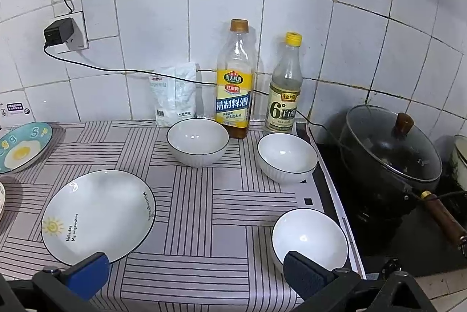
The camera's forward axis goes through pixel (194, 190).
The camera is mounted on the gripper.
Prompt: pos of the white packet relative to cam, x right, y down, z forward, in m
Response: (-0.048, -0.204, 0.559)

